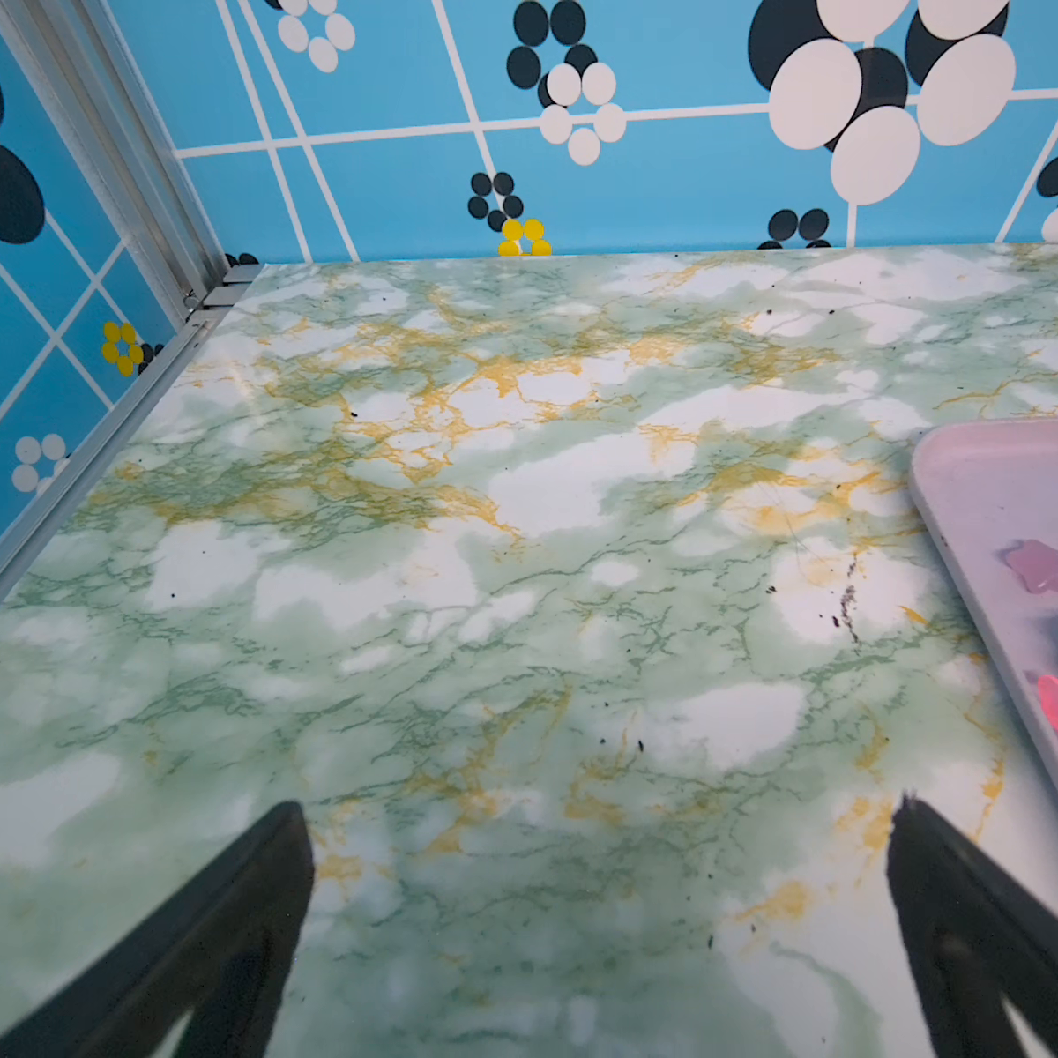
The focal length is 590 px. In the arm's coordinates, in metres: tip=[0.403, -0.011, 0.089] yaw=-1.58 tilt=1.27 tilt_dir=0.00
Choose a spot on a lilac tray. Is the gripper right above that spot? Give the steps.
Lilac tray: pixel (1054, 479)
Spot straight below the gripper: (596, 946)
Error right in the picture ≈ 0.192 m
Error up in the picture ≈ 0.147 m
Picture right, in the arm's axes = (cos(yaw), sin(yaw)) = (cos(-1.58), sin(-1.58)) = (-0.009, -1.000)
Picture up, in the arm's axes = (-sin(yaw), cos(yaw)) = (1.000, -0.009)
Move = error right × picture right + error up × picture up = 0.192 × (-0.009, -1.000) + 0.147 × (1.000, -0.009) = (0.145, -0.193) m
New position = tip + move = (0.403, -0.011) + (0.145, -0.193) = (0.548, -0.204) m
Distance to move = √(0.145² + (-0.193)²) = 0.241 m
Lined up (within 0.02 m)? 0.241 ≥ 0.02, so no
